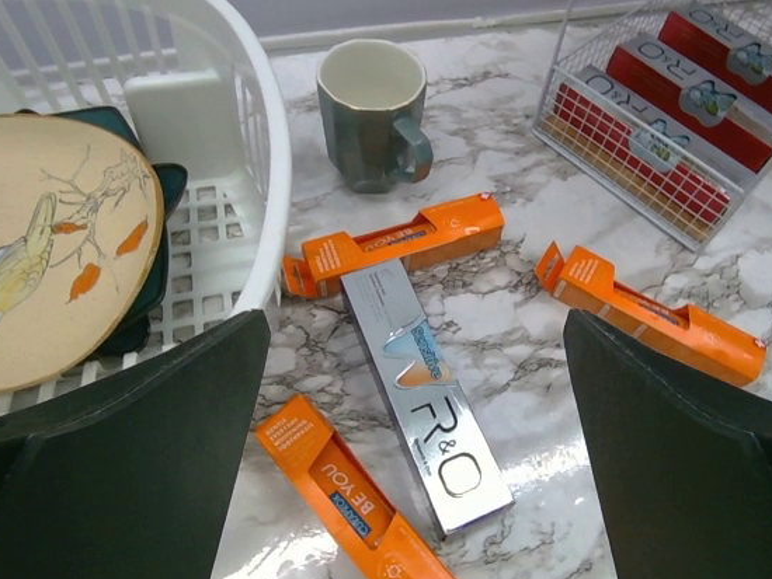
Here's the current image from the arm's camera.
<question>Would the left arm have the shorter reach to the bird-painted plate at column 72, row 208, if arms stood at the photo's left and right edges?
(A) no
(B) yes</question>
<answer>(B)</answer>
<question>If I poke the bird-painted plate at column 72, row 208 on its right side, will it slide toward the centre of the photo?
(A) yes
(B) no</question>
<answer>(B)</answer>
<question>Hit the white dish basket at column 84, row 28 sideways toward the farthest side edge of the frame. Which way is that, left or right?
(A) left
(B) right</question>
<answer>(B)</answer>
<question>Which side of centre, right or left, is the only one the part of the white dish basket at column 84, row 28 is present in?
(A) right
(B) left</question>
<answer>(B)</answer>
